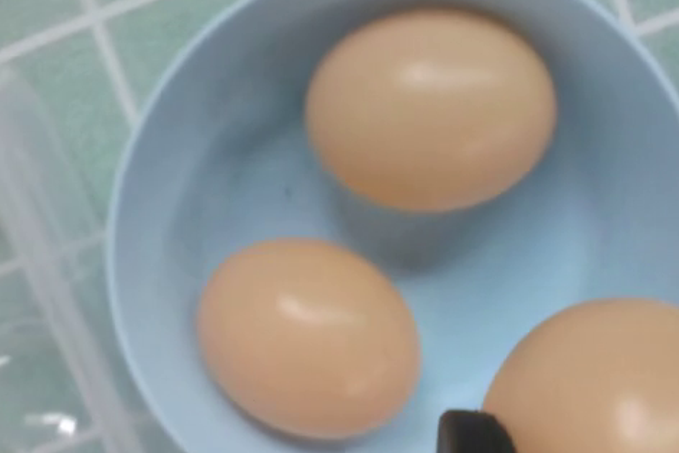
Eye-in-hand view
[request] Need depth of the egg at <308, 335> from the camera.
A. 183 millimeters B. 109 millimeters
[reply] A. 183 millimeters
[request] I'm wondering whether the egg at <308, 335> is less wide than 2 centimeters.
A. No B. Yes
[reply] A. No
